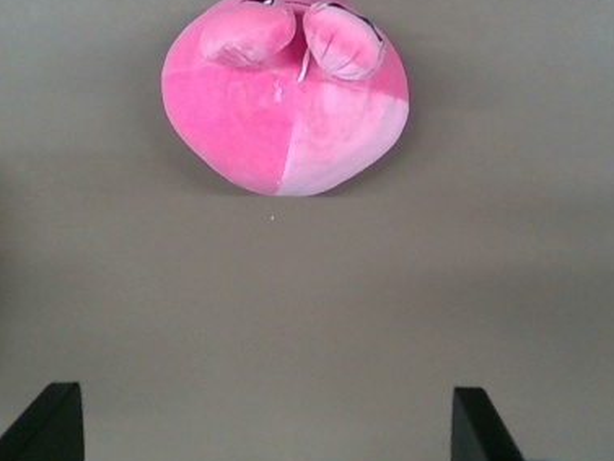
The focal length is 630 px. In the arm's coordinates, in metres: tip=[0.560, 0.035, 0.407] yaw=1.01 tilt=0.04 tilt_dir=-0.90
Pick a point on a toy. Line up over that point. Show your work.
Toy: at (289, 96)
Going straight down, the gripper lands at: (302, 190)
Offset right in the picture ≈ -0.006 m
Offset up in the picture ≈ 0.070 m
Picture right, in the arm's axes = (cos(yaw), sin(yaw)) = (cos(1.01), sin(1.01)) = (0.532, 0.847)
Picture up, in the arm's axes = (-sin(yaw), cos(yaw)) = (-0.847, 0.532)
Move = offset right × picture right + offset up × picture up = -0.006 × (0.532, 0.847) + 0.070 × (-0.847, 0.532) = (-0.062, 0.032) m
Goal = tip + move = (0.560, 0.035) + (-0.062, 0.032) = (0.498, 0.067) m
Length of the move = √((-0.062)² + 0.032²) = 0.070 m
Lined up before the move (within 0.02 m)? 0.070 ≥ 0.02, so no
